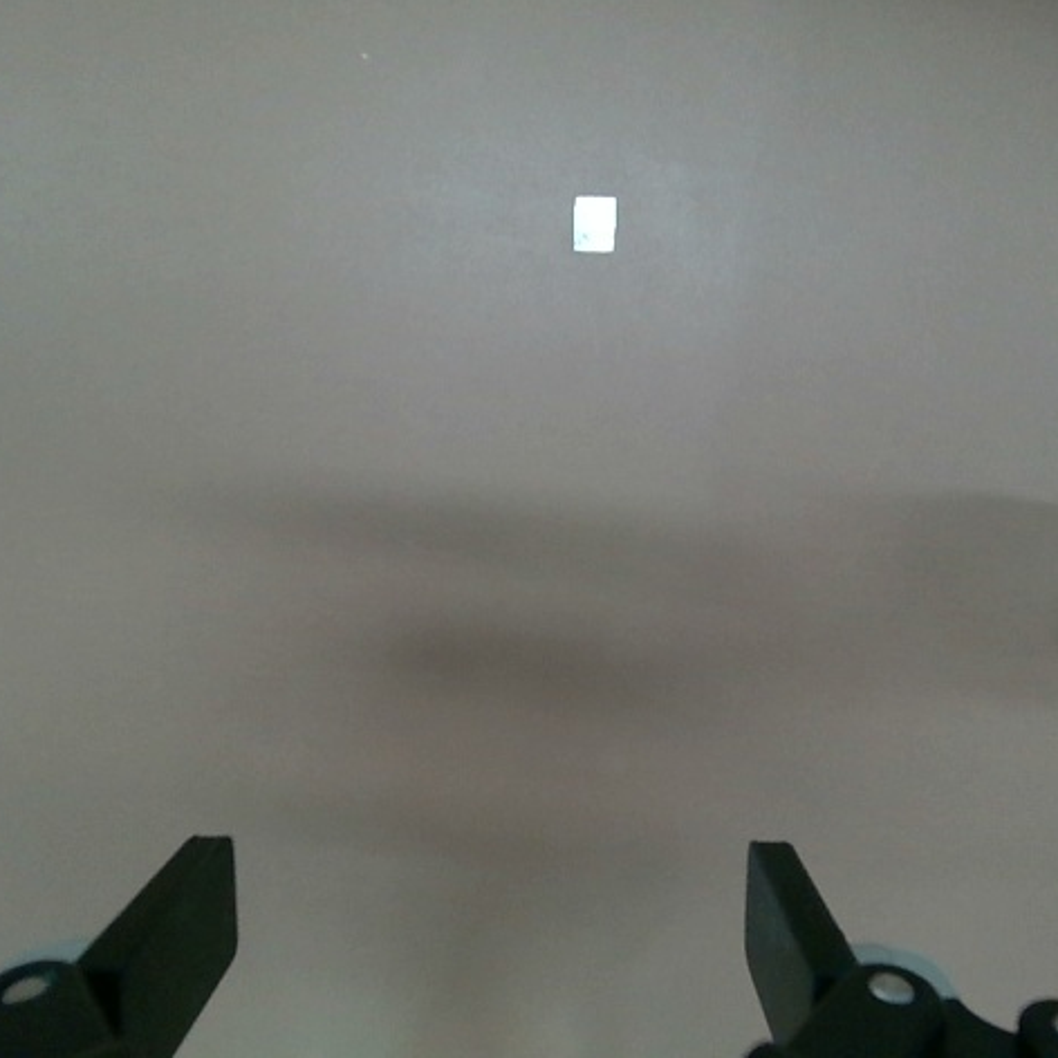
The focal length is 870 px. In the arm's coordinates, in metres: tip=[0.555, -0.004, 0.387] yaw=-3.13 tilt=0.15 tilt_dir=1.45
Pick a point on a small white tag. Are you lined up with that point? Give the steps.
Small white tag: at (595, 225)
Going straight down, the gripper lands at: (545, 480)
Offset right in the picture ~ 0.032 m
Offset up in the picture ~ 0.153 m
Picture right, in the arm's axes = (cos(yaw), sin(yaw)) = (cos(-3.13), sin(-3.13)) = (-1.000, -0.012)
Picture up, in the arm's axes = (-sin(yaw), cos(yaw)) = (0.012, -1.000)
Move = offset right * picture right + offset up * picture up = 0.032 * (-1.000, -0.012) + 0.153 * (0.012, -1.000) = (-0.030, -0.153) m
Goal = tip + move = (0.555, -0.004) + (-0.030, -0.153) = (0.525, -0.157) m
Length of the move = sqrt((-0.030)**2 + (-0.153)**2) = 0.156 m
Lined up (within 0.02 m)? 0.156 >= 0.02, so no
